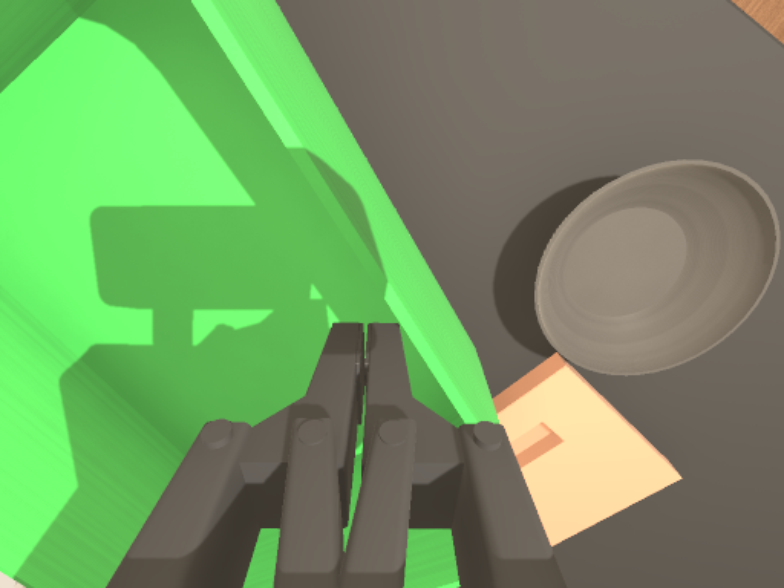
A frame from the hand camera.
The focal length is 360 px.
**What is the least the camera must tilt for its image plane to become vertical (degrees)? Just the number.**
66

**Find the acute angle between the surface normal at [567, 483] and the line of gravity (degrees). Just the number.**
0

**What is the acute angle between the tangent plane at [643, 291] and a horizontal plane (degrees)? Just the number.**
0

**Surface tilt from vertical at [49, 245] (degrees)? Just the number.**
90

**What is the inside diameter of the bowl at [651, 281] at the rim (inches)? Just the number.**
3.3

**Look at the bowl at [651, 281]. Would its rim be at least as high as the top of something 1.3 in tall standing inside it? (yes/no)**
no

